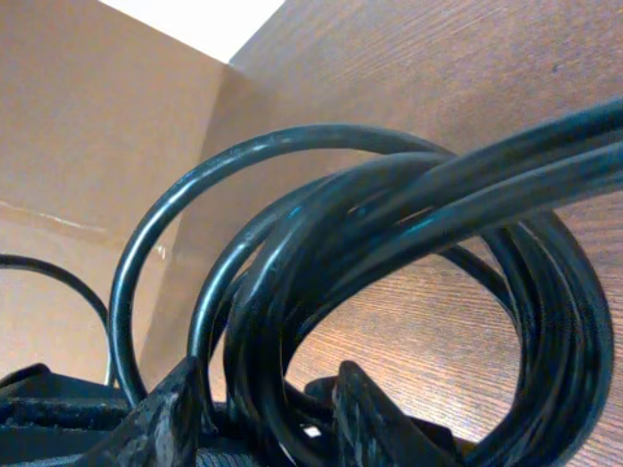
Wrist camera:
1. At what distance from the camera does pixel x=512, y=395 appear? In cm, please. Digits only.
20.2
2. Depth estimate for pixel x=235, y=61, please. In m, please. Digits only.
0.820
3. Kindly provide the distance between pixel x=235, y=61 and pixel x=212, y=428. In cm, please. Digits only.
82.5
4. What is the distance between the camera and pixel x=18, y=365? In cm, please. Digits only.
63.9
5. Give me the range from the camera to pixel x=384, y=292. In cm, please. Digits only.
29.0
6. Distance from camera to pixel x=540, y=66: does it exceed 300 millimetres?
no
